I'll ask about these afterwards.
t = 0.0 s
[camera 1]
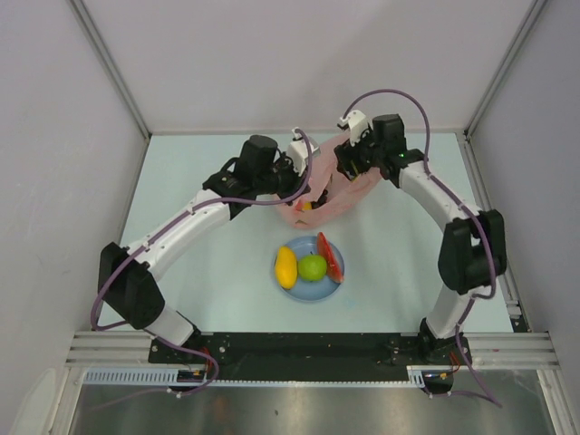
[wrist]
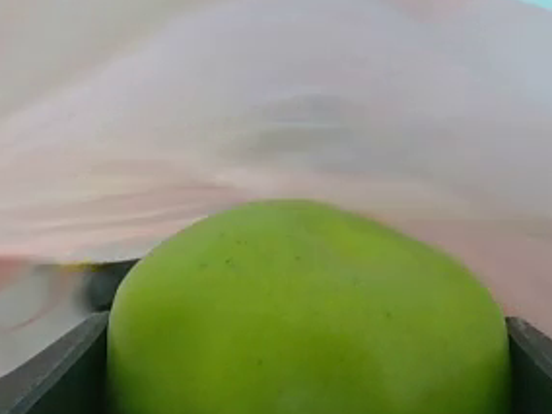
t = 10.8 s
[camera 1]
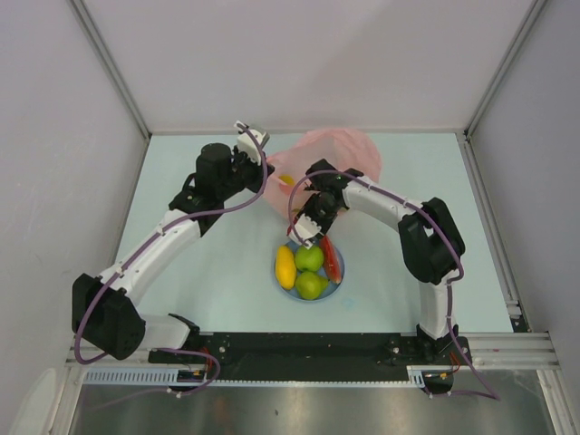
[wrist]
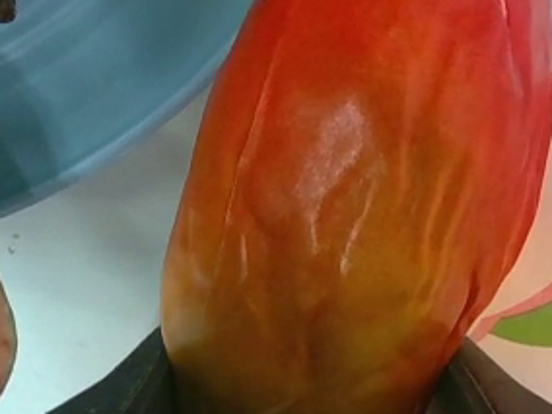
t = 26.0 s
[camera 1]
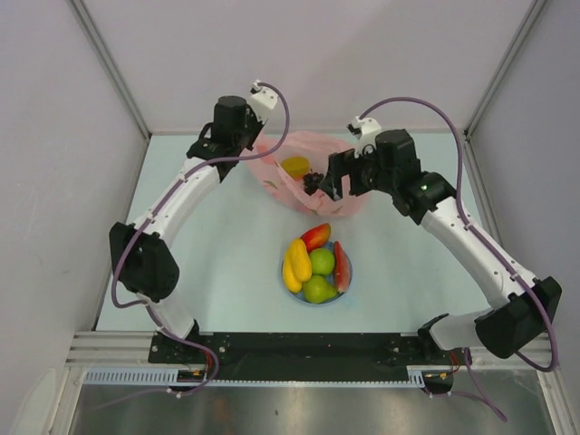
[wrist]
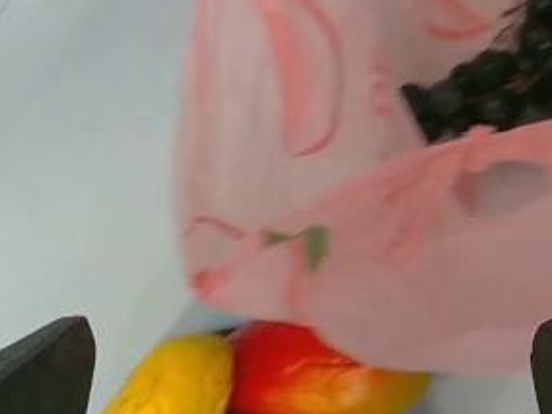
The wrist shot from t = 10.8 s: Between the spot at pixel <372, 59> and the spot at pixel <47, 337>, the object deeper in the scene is the spot at pixel <47, 337>.
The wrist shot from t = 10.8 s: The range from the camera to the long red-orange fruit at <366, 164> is eleven centimetres.
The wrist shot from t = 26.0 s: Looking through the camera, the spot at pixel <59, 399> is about thirteen centimetres away.
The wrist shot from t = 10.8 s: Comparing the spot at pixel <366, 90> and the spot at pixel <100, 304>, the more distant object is the spot at pixel <100, 304>.
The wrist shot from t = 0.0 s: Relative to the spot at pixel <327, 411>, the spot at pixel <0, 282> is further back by twenty-three centimetres.
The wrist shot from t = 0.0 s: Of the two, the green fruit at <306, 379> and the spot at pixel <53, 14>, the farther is the spot at pixel <53, 14>.
